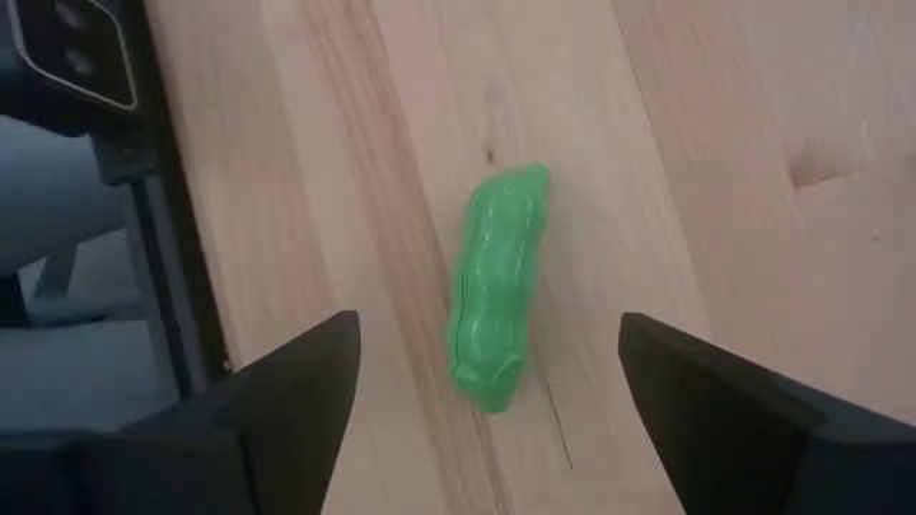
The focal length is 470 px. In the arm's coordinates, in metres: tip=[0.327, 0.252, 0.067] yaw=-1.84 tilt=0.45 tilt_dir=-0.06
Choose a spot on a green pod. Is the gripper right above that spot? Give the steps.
Green pod: pixel (494, 271)
Where the gripper would land: (502, 318)
Gap right in the image ≈ -0.003 m
Gap up in the image ≈ 0.016 m
Image right, in the arm's axes = (cos(yaw), sin(yaw)) = (cos(-1.84), sin(-1.84)) = (-0.266, -0.964)
Image up, in the arm's axes = (-sin(yaw), cos(yaw)) = (0.964, -0.266)
Move = gap right * image right + gap up * image up = -0.003 * (-0.266, -0.964) + 0.016 * (0.964, -0.266) = (0.016, -0.001) m
Target = tip + move = (0.327, 0.252) + (0.016, -0.001) = (0.343, 0.251) m
Distance to move = sqrt(0.016^2 + (-0.001)^2) = 0.016 m
Lined up (within 0.02 m)? 0.016 < 0.02, so yes
